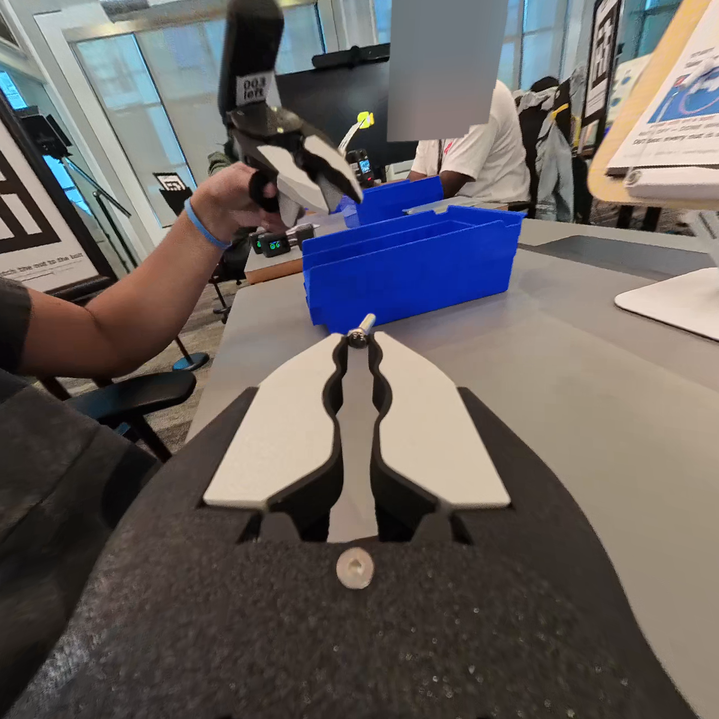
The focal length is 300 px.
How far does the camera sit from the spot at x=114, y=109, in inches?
That's 147.4in.
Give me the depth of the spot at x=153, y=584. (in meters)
The spot at x=153, y=584 sits about 0.050m away.
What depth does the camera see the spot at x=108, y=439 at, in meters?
Its depth is about 0.285m.
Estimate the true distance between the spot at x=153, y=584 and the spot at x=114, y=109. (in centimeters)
They're about 570.3cm apart.
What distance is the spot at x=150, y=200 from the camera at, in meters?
Somewhere near 4.253m.
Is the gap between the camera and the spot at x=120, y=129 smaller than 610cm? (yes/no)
yes
